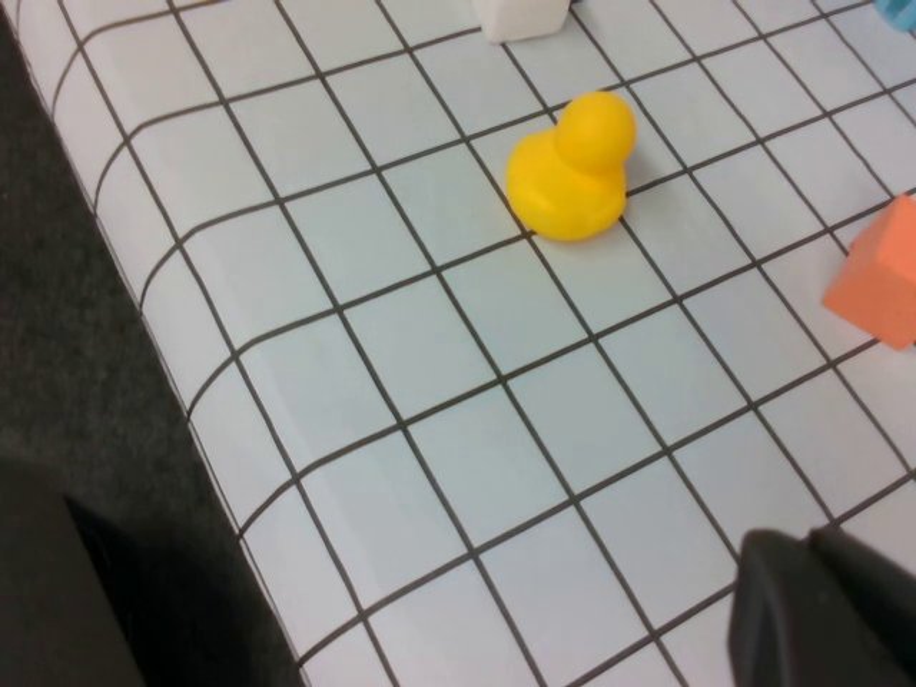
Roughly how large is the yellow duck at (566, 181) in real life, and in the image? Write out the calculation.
Actual size ~ 6.3 cm
Opposite edges: (558, 239), (579, 96)
Size in pixels = sqrt((579 - 558)**2 + (239 - 96)**2) = 145 px
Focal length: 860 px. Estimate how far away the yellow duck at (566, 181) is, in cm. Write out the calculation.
Distance = focal length * actual size / size in pixels = 860 * 6.3 / 145 = 37.4 cm
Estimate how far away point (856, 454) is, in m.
0.39
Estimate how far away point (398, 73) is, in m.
0.43
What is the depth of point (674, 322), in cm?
39.9
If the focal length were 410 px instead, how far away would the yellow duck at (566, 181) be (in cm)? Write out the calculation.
Distance = focal length * actual size / size in pixels = 410 * 6.3 / 145 = 17.8 cm
